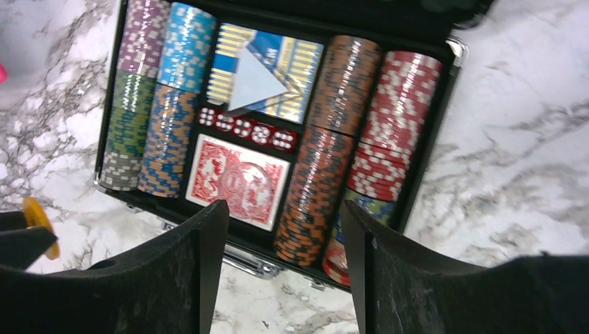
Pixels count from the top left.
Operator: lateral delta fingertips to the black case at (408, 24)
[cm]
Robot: 8.3 centimeters right.
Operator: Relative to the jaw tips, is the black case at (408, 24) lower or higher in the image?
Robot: Higher.
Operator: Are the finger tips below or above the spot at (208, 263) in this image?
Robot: Above.
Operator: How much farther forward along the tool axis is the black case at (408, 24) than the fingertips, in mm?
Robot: 127 millimeters.
